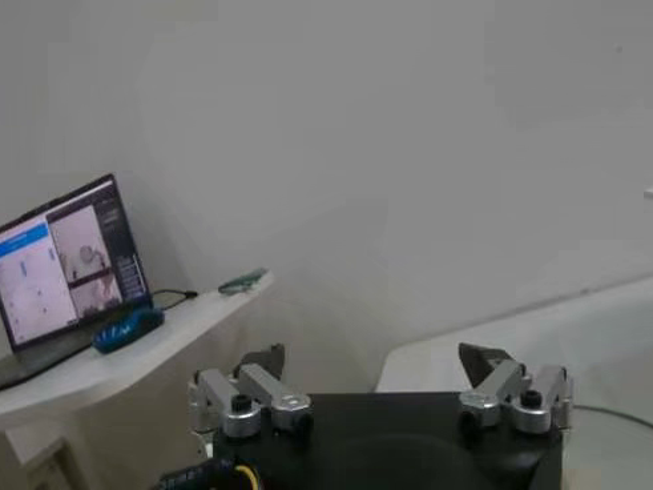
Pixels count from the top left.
Give me the depth of pixel <381, 205>. Answer in cm. Round it.
=> 72 cm.
the depth at pixel <178, 135> (cm)? Round it.
=> 81 cm.
Distance from pixel <246, 278> to pixel <381, 205> (cm)? Round it.
=> 25 cm.
Calculate the distance from pixel <608, 169> to pixel <178, 135>. Answer in cm. Round it.
=> 71 cm.
Camera-to-pixel <246, 278> range (cm)? Round it.
=> 63 cm.
How long would a straight line from pixel <390, 241> to pixel <387, 143> be (cm)? Round it.
=> 16 cm.
